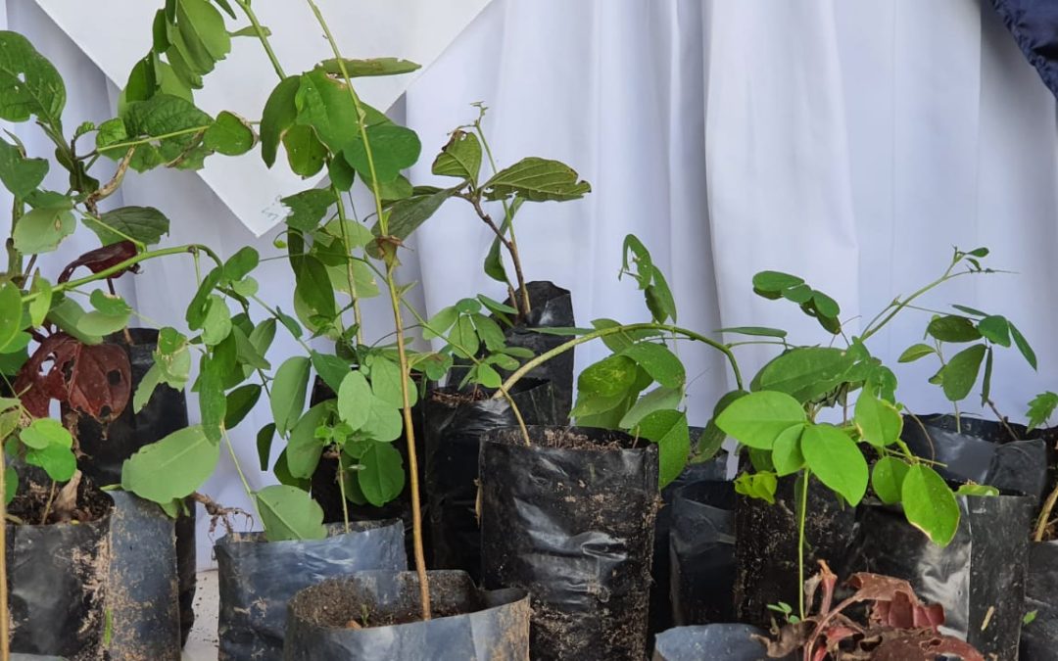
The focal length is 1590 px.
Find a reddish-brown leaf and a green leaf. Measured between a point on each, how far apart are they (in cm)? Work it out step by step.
Reddish-brown leaf: at (75, 378), depth ~ 72.7 cm
Green leaf: at (538, 181), depth ~ 85.5 cm
Difference in the image plane ~ 23.5 cm
Depth difference = 85.5 - 72.7 = 12.8 cm
Distance = sqrt(difference in the image plane**2 + depth difference**2) = sqrt(23.5**2 + 12.8**2) = 26.8 cm
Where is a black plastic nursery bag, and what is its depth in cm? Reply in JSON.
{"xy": [402, 620], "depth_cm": 68.6}
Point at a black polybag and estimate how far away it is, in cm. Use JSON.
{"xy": [134, 438], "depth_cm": 93.1}
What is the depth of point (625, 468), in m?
0.738
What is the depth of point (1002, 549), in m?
0.676
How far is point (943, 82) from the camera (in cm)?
100.2
